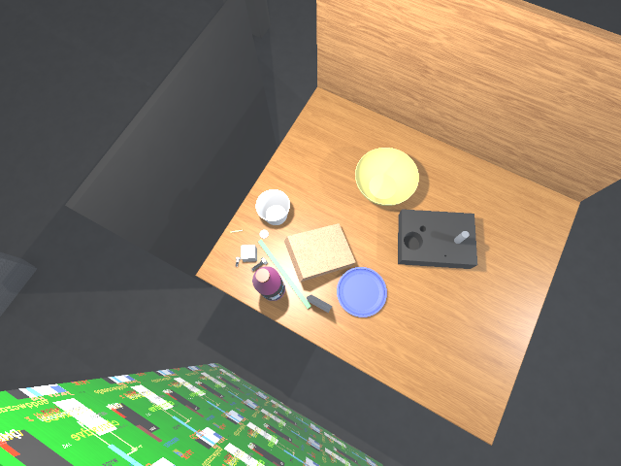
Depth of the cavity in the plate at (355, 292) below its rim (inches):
0.3 inches
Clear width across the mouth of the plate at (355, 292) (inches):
4.9 inches
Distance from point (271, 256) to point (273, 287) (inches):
6.8 inches
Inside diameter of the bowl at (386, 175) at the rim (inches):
6.7 inches
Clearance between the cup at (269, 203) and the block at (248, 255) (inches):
2.8 inches
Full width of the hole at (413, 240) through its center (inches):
2.0 inches
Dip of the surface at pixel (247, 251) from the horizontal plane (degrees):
0 degrees
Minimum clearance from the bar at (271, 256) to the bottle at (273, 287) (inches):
0.3 inches
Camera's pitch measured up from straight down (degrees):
18 degrees
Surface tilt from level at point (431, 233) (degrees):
1 degree
